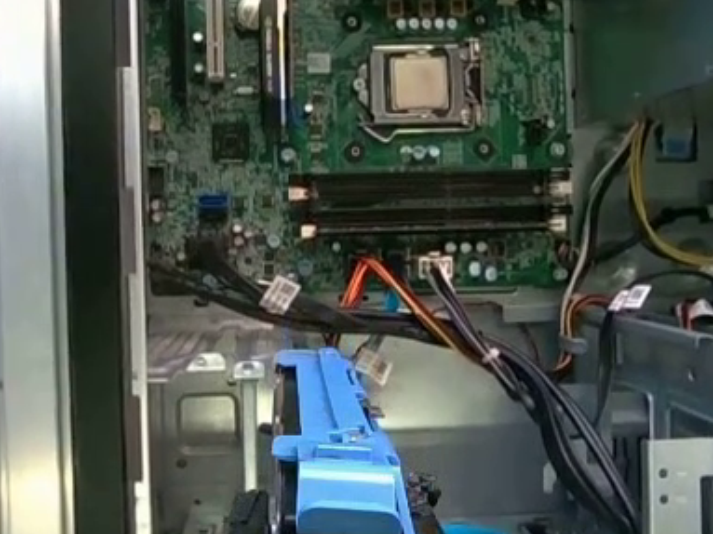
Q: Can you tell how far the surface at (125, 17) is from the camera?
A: Approx. 10.2 in.
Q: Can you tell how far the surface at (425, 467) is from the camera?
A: Approx. 17.9 in.
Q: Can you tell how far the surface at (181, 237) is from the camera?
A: Approx. 16.2 in.
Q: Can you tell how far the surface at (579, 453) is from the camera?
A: Approx. 14.8 in.
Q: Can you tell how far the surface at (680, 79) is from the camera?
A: Approx. 13.2 in.
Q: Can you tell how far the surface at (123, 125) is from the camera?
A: Approx. 10.3 in.
